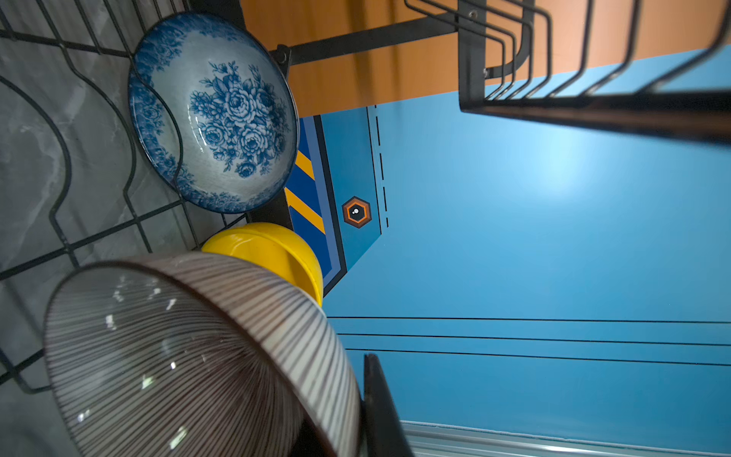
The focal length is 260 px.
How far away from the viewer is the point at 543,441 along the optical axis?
1.543ft

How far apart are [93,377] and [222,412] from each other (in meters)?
0.05

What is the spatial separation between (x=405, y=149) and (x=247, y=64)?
0.21 meters

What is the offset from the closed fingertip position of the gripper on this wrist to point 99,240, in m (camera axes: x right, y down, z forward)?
(-0.156, -0.039, 0.062)

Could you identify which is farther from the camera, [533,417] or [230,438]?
[533,417]

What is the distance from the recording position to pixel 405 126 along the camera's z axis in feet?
1.09

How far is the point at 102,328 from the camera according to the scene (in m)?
0.09

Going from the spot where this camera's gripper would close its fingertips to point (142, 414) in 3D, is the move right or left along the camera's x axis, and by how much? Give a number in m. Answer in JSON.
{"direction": "left", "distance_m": 0.081}

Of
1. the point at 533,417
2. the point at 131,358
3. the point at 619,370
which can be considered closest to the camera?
the point at 131,358

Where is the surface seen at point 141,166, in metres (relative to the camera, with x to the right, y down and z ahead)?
(-0.155, -0.037, 0.184)

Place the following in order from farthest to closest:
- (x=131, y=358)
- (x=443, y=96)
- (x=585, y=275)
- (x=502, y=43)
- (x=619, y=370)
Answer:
(x=619, y=370) → (x=585, y=275) → (x=443, y=96) → (x=502, y=43) → (x=131, y=358)

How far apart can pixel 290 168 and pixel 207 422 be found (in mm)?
144

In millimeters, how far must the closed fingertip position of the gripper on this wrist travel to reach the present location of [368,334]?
404

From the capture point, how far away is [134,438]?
96 millimetres

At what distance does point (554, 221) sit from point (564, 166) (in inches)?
2.69

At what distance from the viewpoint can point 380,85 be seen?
1.050 feet

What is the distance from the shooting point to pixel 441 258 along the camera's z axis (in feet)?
1.28

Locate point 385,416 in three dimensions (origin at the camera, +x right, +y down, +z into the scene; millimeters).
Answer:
(7, 48, 67)

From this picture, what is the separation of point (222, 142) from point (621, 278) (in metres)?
0.51

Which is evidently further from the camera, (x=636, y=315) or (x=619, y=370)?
(x=619, y=370)

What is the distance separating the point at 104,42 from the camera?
165mm

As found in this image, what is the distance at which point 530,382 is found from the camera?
0.44m

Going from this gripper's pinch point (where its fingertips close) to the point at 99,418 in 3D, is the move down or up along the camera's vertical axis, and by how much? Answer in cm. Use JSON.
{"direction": "down", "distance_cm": 1.8}

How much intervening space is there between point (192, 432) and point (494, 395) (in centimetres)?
52.8

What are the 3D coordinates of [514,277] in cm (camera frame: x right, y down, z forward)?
(23.2, 7.8, 37.8)

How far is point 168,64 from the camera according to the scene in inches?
6.91
